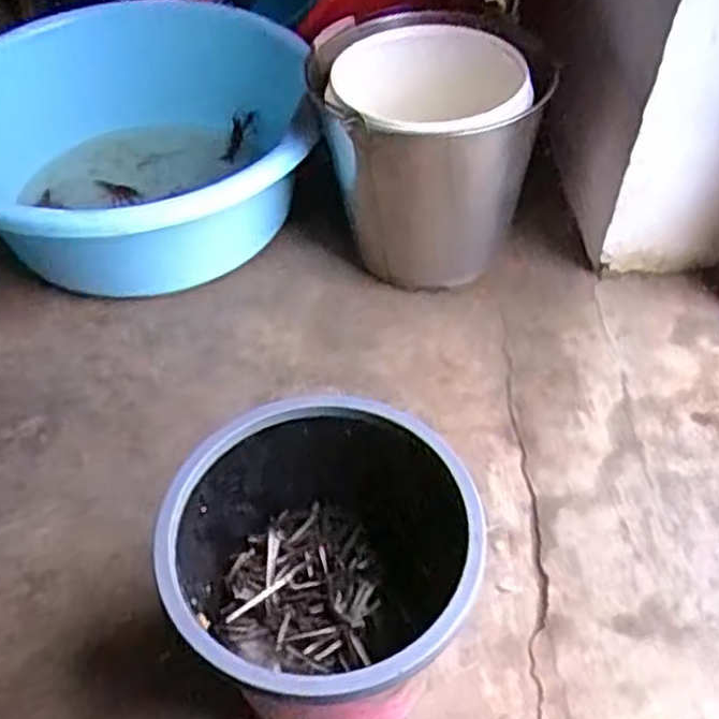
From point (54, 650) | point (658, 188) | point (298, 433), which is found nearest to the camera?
point (298, 433)

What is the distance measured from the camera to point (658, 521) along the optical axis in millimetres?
930

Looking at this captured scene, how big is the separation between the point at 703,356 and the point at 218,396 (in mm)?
635

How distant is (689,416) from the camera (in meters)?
1.017

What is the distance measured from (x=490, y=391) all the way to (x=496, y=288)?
17.7cm

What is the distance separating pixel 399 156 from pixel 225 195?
222 mm

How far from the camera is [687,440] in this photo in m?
0.994

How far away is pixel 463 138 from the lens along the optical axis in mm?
998

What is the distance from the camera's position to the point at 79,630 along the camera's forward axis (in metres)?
0.885

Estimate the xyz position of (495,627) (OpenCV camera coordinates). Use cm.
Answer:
(14.5, 28.7, 87.7)

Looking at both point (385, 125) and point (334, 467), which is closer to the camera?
point (334, 467)

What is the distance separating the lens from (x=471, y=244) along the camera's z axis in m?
1.130

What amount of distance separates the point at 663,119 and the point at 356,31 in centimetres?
41.8

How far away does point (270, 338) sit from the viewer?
1137mm

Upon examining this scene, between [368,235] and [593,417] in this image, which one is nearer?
[593,417]

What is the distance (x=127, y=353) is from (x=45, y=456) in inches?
7.08

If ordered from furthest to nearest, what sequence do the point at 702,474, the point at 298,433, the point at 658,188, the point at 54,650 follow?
the point at 658,188
the point at 702,474
the point at 54,650
the point at 298,433

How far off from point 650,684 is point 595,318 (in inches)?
19.48

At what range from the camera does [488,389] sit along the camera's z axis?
109.4cm

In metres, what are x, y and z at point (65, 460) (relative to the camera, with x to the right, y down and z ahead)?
(-0.357, 0.123, 1.003)

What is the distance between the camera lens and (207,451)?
704mm

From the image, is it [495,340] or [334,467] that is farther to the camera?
[495,340]

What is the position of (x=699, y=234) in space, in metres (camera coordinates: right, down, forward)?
(0.458, -0.169, 1.108)
